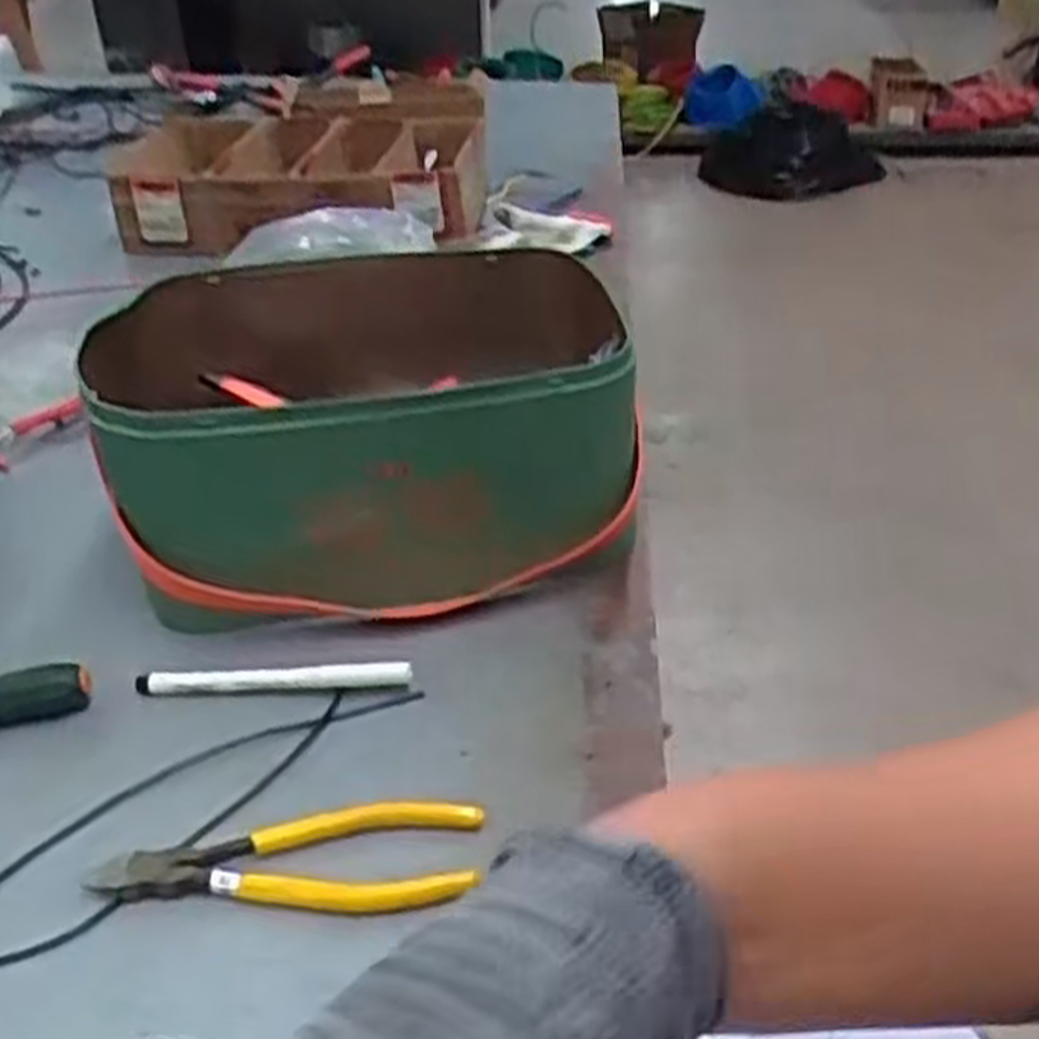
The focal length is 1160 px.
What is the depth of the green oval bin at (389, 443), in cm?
74.2
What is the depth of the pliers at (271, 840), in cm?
51.0
